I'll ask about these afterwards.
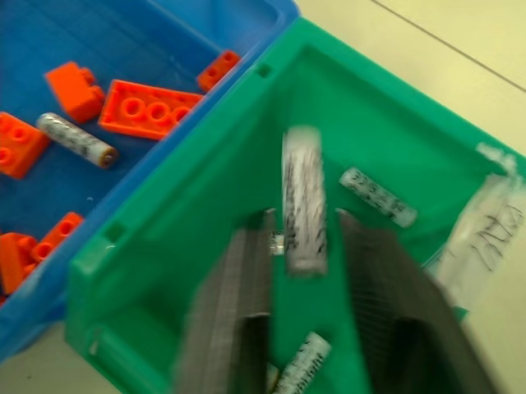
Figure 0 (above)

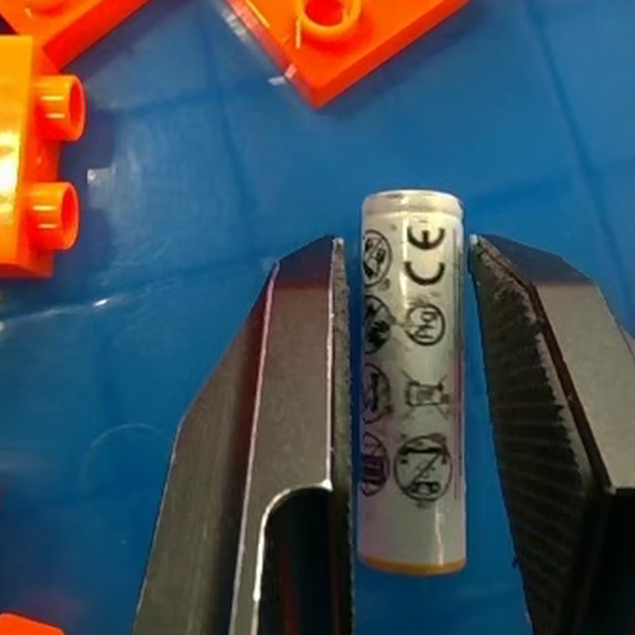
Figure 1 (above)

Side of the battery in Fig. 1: right.
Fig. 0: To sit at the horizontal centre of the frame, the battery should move right.
